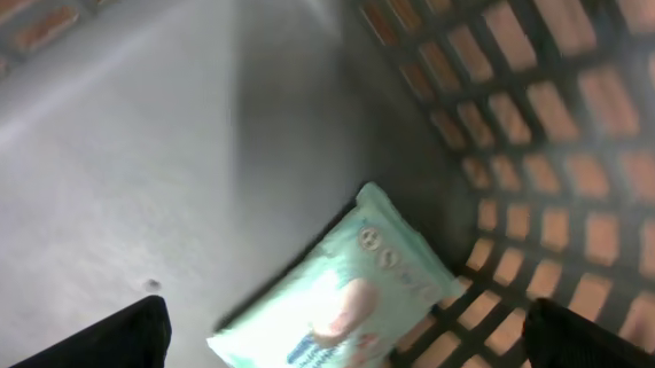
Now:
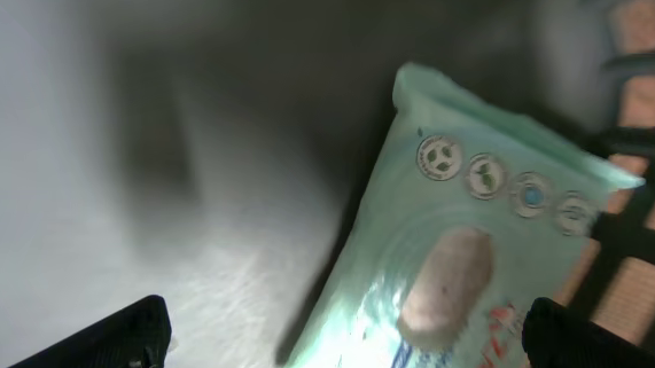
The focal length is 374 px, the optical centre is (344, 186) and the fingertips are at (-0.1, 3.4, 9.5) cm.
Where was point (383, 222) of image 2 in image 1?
[326, 260]
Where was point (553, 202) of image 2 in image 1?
[416, 286]
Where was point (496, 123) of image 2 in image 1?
[403, 232]
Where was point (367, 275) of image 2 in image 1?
[303, 287]
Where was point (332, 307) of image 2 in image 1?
[273, 299]
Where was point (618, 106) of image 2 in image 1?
[470, 252]
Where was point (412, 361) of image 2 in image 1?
[309, 350]
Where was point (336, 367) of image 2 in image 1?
[258, 339]
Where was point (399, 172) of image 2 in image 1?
[346, 236]
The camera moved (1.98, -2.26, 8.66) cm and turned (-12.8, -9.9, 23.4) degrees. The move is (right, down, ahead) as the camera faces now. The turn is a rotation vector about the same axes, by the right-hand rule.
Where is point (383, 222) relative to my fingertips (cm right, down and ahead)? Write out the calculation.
In image 1: (326, 260)
Lens distortion: small
With the camera's turn undone = (326, 260) rotated by (12.8, 9.9, -23.4) degrees = (403, 166)
Shift in y = 166 - 222 = -56 px
Pixels from centre = 166 - 186 = -20 px
Depth = (focal length · move down - pixels from centre · move ahead) / shift = (374 · (-2.26) - (-20) · 8.66) / (-56) = (-845.24 - (-173.2)) / (-56) = -672.04 / (-56) = 12.0 cm
Right of the camera = (x - centre x) · depth / focal length = (383 - 344) · 12.0 / 374 = 1.3 cm
Down from the camera = (y - centre y) · depth / focal length = (222 - 186) · 12.0 / 374 = 1.2 cm
From the fingertips = (right, down, depth) - fingertips = (1.3, 1.2, 12.0) - (-0.1, 3.4, 9.5) = (1.4, -2.2, 2.5) cm
Would the fingertips close on that exact spot? no
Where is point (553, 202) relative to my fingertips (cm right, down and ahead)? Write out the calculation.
In image 1: (416, 286)
Lens distortion: small
With the camera's turn undone = (416, 286) rotated by (12.8, 9.9, -23.4) degrees = (500, 154)
Shift in x = 500 - 553 = -53 px
Pixels from centre = 500 - 344 = 156 px
Depth = (focal length · move right - pixels from centre · move ahead) / shift = (374 · 1.98 - 156 · 8.66) / (-53) = (740.52 - 1350.96) / (-53) = -610.44 / (-53) = 11.5 cm
Right of the camera = (x - centre x) · depth / focal length = (553 - 344) · 11.5 / 374 = 6.4 cm
Down from the camera = (y - centre y) · depth / focal length = (202 - 186) · 11.5 / 374 = 0.5 cm
From the fingertips = (right, down, depth) - fingertips = (6.4, 0.5, 11.5) - (-0.1, 3.4, 9.5) = (6.5, -2.9, 2.0) cm
Would the fingertips close on that exact spot? no
